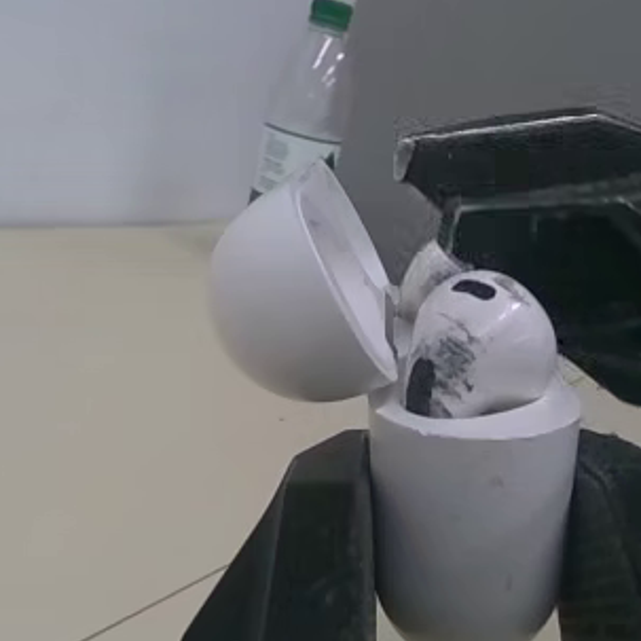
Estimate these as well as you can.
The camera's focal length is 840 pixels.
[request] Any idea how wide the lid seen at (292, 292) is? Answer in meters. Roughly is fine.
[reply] 0.02 m
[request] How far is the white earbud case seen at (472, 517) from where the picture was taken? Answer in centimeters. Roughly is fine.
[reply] 7 cm
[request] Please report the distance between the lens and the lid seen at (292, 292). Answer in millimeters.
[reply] 73 mm
